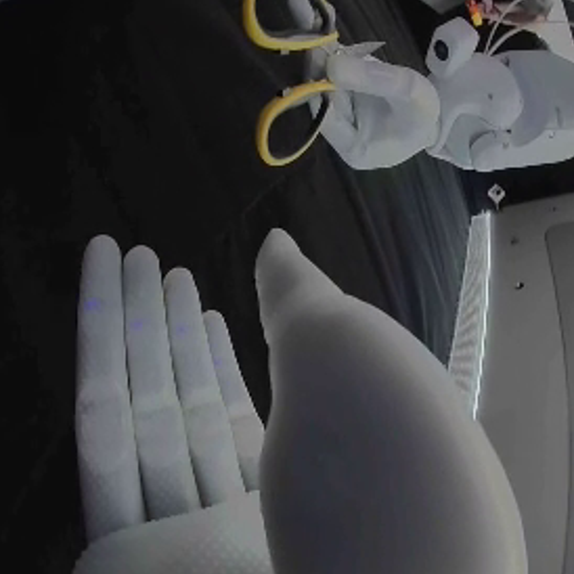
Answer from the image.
Measured from the camera, the closer of the spot at [466, 235] and the spot at [533, 499] is the spot at [533, 499].
The range from the camera to the spot at [143, 189] is 20.9 in.
The Euclidean distance from the spot at [535, 424] to the spot at [466, 235] measures 65.0 in.
From the spot at [409, 254] to the spot at [533, 499] it is 45.4 in.
